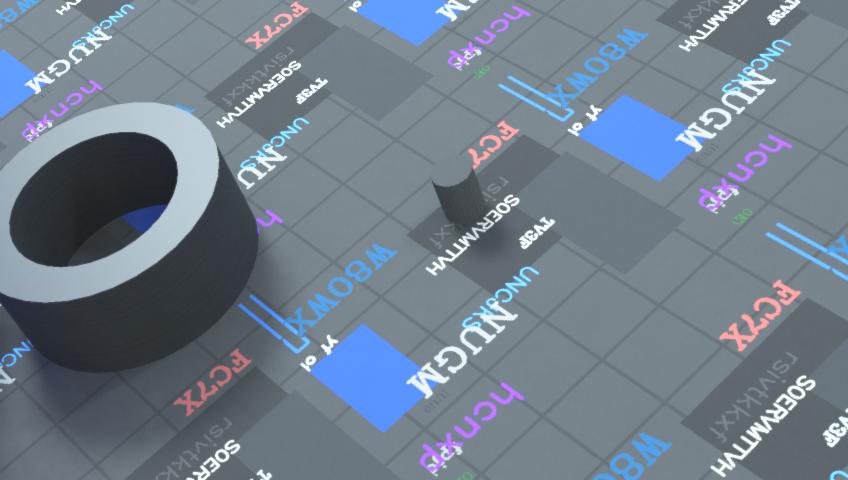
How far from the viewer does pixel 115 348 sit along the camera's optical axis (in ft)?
2.098

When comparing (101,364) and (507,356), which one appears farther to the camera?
(101,364)

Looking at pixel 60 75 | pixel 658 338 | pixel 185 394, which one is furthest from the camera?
pixel 60 75

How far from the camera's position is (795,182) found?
0.618 m

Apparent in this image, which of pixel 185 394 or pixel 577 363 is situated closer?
pixel 577 363

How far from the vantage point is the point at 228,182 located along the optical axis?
654mm

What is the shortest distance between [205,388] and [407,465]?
10.0cm

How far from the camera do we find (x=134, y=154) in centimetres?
68.7

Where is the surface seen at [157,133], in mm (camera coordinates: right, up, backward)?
(-114, 46, -669)

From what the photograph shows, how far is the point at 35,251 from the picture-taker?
26.66 inches

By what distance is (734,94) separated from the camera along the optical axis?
25.94 inches

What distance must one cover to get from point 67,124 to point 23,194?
0.040m

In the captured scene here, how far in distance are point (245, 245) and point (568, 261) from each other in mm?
139

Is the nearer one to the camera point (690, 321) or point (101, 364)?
point (690, 321)

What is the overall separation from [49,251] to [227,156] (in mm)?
92

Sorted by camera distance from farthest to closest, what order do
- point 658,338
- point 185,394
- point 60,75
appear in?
point 60,75, point 185,394, point 658,338

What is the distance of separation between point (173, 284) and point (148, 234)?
0.023m

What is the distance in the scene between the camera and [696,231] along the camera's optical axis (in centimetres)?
61.5

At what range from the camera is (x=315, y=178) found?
695 millimetres

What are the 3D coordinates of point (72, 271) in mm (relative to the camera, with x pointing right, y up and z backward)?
(-141, -13, -627)

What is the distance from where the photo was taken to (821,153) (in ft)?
2.048

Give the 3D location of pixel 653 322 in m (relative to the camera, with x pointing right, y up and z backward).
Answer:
(0.087, -0.031, -0.592)

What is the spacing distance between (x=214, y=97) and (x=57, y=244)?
0.110 meters
